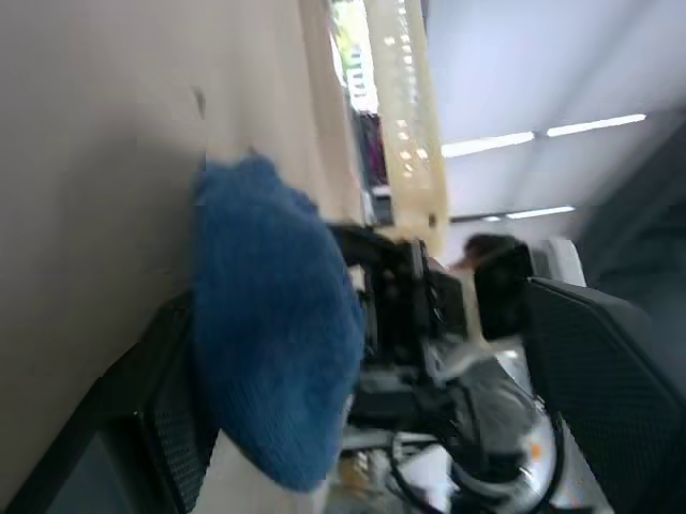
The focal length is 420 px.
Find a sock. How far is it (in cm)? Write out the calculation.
Pixel: (273, 354)
Endpoints: (191, 334), (361, 334)
Size in pixels = 361 - 191 = 170 px
Real size ~ 3.3 cm
Depth = focal length * real size / size in pixels = 420 * 3.3 / 170 = 8.2 cm
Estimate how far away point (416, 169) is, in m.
0.37
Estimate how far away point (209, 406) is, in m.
0.07
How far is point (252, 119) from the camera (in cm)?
16.8
